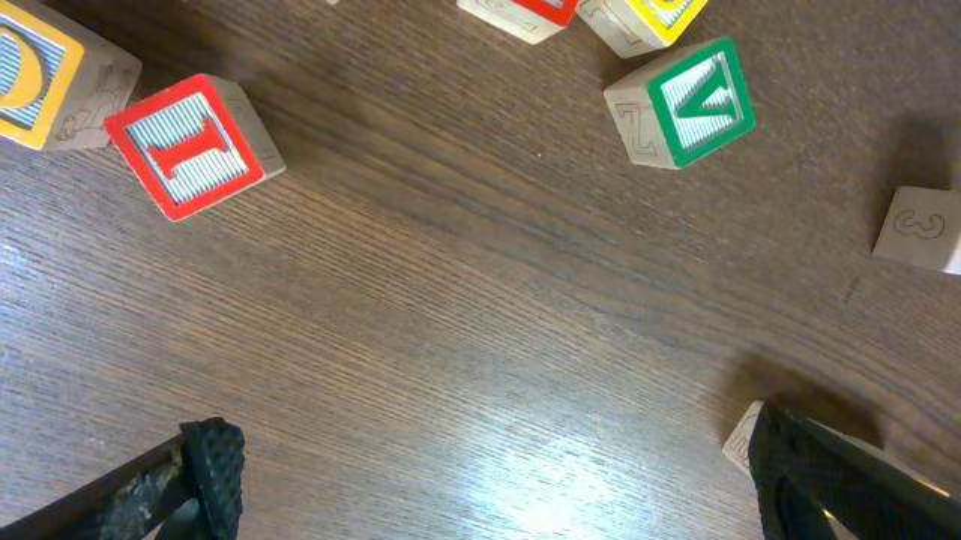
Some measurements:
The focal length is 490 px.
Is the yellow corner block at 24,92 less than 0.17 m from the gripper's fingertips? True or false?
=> True.
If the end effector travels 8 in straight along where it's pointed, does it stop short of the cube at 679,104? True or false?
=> False.
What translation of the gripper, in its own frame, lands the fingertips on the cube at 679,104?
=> Right by 6.1 cm, up by 5.3 cm, forward by 8.5 cm.
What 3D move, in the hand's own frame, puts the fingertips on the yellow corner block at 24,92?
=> Left by 11.1 cm, up by 5.9 cm, forward by 5.4 cm.
